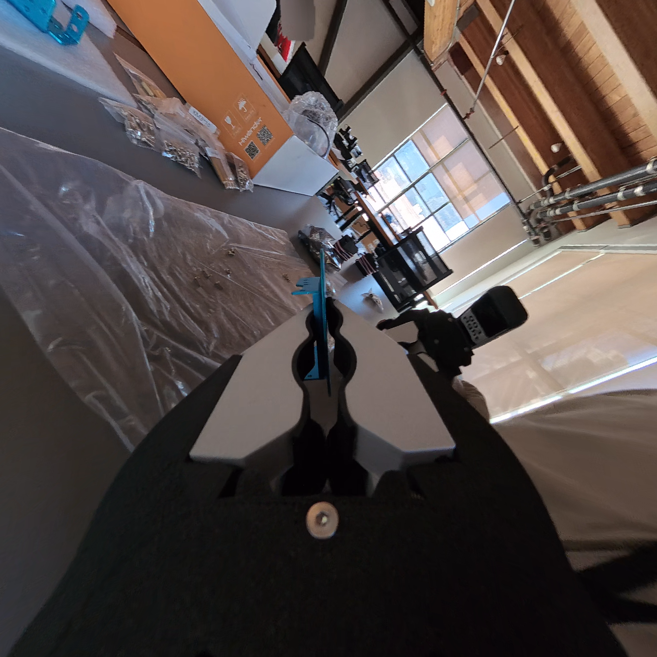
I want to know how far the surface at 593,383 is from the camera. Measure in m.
1.975 m
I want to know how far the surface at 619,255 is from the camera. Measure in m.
3.297 m
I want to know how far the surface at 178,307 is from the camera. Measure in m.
0.170 m
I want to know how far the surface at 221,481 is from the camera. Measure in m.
0.059 m
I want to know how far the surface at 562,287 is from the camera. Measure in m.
3.477 m
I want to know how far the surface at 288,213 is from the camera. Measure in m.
0.452 m
